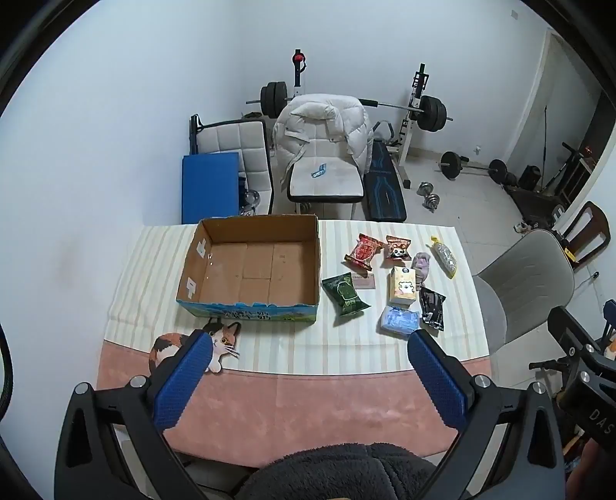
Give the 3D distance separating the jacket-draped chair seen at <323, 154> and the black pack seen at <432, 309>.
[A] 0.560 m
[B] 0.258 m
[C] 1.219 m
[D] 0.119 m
[C]
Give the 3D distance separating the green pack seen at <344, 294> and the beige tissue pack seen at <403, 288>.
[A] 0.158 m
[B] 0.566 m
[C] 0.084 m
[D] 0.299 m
[A]
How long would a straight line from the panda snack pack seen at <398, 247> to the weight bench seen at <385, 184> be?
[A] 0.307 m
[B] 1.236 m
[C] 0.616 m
[B]
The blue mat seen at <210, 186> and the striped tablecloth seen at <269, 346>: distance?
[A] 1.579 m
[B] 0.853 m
[B]
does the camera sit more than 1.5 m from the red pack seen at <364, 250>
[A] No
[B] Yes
[A]
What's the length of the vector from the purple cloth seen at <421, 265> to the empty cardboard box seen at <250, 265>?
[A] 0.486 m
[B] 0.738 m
[A]
